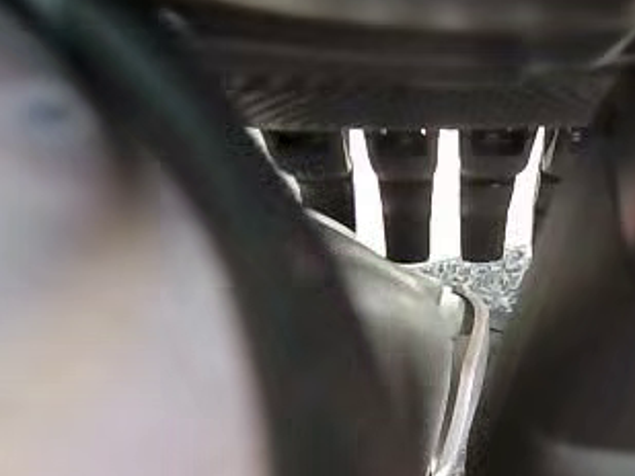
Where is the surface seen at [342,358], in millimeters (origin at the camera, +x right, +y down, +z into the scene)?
(3, 14, 69)

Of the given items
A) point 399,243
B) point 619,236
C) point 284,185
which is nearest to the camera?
point 619,236

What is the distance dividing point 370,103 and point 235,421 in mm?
43

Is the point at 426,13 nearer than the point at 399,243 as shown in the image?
Yes

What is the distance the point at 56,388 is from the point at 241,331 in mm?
16

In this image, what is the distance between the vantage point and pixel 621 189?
0.056m

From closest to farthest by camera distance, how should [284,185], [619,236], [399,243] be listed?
[619,236]
[284,185]
[399,243]

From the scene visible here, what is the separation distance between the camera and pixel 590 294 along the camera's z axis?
5.8 centimetres

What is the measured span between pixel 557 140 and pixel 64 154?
0.088 m

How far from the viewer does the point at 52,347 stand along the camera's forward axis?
59 mm

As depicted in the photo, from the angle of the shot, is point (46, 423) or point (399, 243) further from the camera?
point (399, 243)

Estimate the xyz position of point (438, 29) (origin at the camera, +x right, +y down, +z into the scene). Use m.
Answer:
(0.012, -0.020, 0.062)

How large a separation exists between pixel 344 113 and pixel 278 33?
0.071 feet

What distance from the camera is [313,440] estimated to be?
0.063 m

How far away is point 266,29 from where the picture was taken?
0.067m

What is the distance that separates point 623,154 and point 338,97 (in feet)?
0.123

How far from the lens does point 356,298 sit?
0.087 meters

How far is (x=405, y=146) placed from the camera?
0.133 m

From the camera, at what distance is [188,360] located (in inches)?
2.40

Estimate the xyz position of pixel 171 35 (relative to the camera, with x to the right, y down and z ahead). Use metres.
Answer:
(-0.014, -0.020, 0.068)

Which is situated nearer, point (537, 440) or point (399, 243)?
point (537, 440)

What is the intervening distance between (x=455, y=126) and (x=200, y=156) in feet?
0.124

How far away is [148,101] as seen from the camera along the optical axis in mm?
66
